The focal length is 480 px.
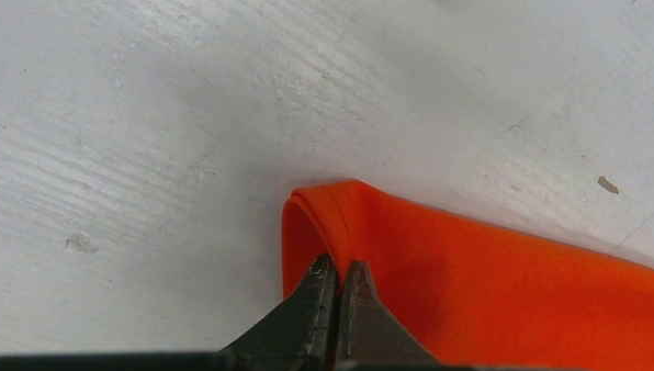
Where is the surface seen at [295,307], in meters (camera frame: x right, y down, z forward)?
(-0.006, 0.026, 0.100)

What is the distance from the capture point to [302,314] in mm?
96

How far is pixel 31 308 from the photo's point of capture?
157 mm

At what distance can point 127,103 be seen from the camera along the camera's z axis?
0.147 m

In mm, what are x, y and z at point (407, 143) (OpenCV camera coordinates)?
(28, -15, 166)

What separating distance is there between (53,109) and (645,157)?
0.700 ft

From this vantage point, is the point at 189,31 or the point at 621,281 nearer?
the point at 189,31

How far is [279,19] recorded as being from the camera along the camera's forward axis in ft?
0.489

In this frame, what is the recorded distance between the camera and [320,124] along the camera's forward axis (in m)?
0.159

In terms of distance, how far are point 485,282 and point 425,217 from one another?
0.130ft

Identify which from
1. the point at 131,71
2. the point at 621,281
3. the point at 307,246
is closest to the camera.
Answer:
the point at 131,71

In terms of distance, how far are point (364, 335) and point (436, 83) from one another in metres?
0.104

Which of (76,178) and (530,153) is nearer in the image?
(76,178)

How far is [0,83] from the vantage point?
0.461 feet

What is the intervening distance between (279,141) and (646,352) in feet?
0.647

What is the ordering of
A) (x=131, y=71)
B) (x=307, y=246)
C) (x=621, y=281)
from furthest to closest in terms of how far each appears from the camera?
(x=621, y=281)
(x=307, y=246)
(x=131, y=71)

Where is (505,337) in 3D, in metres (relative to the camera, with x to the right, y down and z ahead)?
(0.076, 0.064, 0.193)

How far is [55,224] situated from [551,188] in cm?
17.5

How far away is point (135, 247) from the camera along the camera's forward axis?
0.517 feet

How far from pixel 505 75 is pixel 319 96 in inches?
2.62

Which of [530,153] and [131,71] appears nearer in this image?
[131,71]

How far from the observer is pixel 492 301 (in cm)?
18.5

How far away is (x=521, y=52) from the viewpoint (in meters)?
0.165
